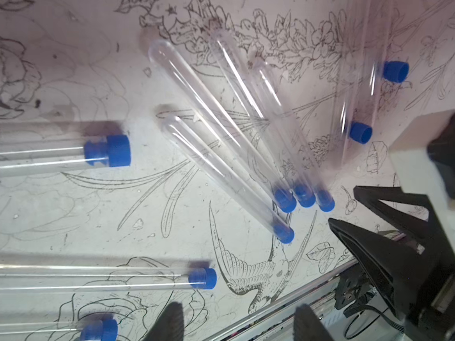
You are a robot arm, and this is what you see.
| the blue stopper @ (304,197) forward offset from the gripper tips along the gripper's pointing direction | 13.6cm. |
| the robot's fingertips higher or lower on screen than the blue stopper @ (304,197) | Lower. |
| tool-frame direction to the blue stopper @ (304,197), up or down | Down. |
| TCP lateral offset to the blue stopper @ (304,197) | Right 5.7cm. |
